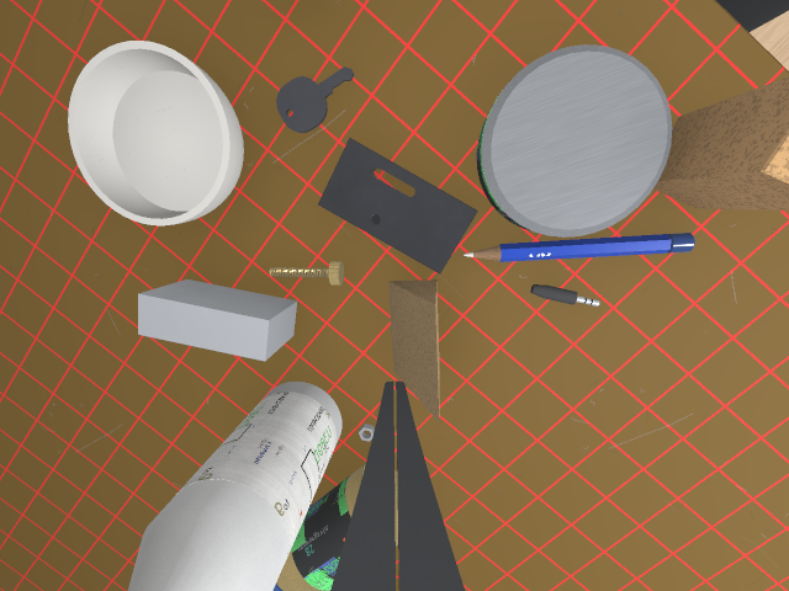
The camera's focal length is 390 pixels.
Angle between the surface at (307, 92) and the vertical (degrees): 90
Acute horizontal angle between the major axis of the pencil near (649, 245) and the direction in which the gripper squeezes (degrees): 3
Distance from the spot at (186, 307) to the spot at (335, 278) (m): 0.083
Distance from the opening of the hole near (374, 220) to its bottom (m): 0.009
